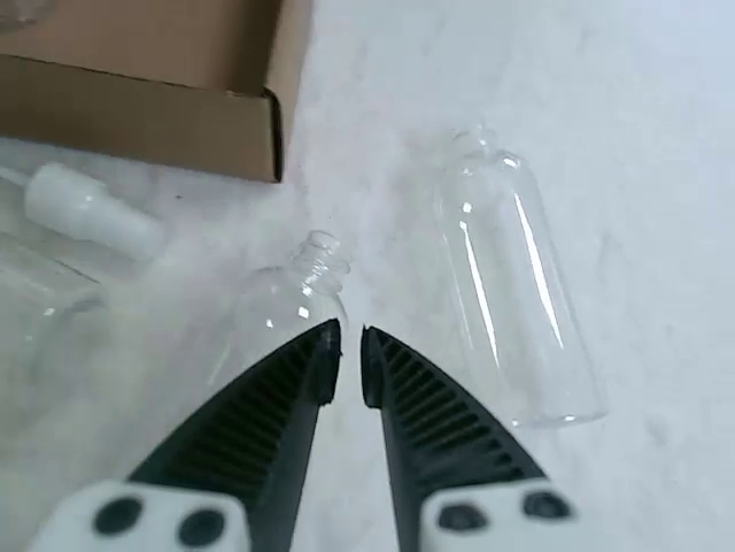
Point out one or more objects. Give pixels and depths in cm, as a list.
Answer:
- uncapped bottle (281,309): 18.5 cm

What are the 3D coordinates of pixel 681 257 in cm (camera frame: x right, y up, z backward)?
(12.8, 0.8, -21.9)

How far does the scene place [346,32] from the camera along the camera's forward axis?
0.231 metres

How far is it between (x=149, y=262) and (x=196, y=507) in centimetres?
12.9

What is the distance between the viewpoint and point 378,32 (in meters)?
0.233

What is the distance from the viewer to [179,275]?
18.5 cm

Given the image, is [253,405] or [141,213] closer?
[253,405]

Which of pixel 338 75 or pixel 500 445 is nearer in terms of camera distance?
pixel 500 445

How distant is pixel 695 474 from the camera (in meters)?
0.189

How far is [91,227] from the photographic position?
0.181 m

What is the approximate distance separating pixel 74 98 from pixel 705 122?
26.4cm

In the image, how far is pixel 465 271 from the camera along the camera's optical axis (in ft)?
0.658

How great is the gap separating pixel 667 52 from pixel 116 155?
0.257 meters

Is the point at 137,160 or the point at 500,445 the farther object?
the point at 137,160

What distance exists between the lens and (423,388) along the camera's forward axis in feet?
0.362

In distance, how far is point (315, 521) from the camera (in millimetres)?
166

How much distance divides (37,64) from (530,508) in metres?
0.166

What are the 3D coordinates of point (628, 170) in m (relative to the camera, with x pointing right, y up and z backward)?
(0.111, 0.047, -0.229)
